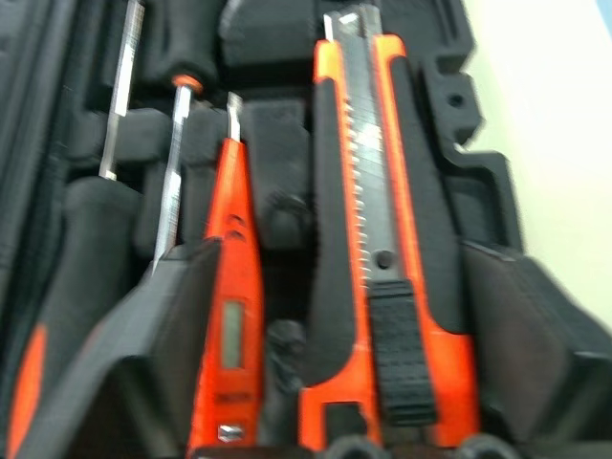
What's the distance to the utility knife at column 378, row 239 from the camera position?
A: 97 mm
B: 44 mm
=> A
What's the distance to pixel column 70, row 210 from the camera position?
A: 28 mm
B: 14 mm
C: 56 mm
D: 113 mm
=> D
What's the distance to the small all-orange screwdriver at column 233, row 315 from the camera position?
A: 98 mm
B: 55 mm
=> A
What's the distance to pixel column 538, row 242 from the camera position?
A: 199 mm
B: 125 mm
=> B
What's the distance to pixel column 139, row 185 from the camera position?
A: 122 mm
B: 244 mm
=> A
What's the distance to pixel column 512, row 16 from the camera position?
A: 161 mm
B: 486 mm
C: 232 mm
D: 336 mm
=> A
